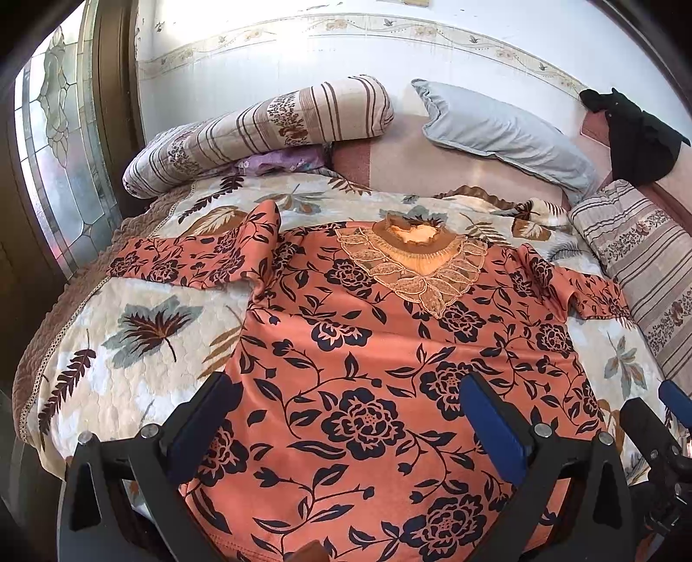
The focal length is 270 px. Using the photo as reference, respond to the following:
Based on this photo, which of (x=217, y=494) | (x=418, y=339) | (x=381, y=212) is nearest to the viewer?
(x=217, y=494)

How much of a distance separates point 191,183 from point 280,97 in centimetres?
33.5

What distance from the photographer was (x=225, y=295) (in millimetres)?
348

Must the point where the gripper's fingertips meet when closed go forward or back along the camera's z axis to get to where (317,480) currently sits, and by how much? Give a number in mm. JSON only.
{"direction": "forward", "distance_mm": 56}

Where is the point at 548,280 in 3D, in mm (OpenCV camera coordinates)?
(338, -27, 346)

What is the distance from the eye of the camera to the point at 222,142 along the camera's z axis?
1.573 ft

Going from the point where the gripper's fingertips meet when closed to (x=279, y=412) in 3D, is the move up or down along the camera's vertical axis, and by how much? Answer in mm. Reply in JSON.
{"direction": "down", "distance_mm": 75}

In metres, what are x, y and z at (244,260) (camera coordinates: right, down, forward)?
(-0.128, -0.046, 0.321)

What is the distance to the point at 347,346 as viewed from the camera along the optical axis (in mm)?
287

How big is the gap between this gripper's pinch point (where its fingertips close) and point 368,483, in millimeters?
137

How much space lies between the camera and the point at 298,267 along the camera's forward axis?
39.2 centimetres

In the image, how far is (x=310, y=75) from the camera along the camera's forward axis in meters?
0.656

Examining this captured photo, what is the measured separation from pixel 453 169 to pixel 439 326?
0.485 m

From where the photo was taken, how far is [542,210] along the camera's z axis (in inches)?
22.13

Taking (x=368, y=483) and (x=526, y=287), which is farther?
(x=526, y=287)

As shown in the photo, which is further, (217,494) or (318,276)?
(318,276)

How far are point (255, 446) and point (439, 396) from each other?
18.6cm

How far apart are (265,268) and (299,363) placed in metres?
0.130

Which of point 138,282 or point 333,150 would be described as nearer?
point 138,282

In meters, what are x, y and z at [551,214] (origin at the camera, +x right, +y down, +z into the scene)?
(0.597, -0.237, 0.568)

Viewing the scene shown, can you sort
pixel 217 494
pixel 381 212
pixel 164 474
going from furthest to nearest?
1. pixel 381 212
2. pixel 217 494
3. pixel 164 474

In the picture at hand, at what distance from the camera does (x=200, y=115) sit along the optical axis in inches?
29.51

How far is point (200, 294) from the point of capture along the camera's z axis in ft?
1.126

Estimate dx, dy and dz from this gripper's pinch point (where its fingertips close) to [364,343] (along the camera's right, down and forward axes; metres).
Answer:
(0.021, 0.016, 0.156)

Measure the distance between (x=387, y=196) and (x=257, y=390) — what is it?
0.535m

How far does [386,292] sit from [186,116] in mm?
1067

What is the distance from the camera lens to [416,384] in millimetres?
257
